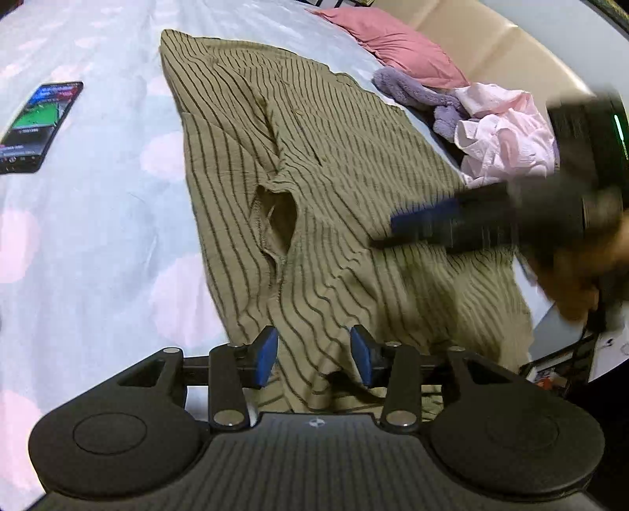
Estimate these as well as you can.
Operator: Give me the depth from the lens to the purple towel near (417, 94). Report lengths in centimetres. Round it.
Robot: approximately 59cm
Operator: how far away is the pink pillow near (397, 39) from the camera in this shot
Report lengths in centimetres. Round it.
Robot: approximately 85cm
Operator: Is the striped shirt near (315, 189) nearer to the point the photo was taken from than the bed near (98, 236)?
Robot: no
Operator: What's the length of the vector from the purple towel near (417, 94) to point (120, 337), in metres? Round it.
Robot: approximately 0.73m
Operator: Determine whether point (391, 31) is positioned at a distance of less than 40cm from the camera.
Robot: no
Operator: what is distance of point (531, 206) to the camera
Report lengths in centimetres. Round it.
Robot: approximately 13cm
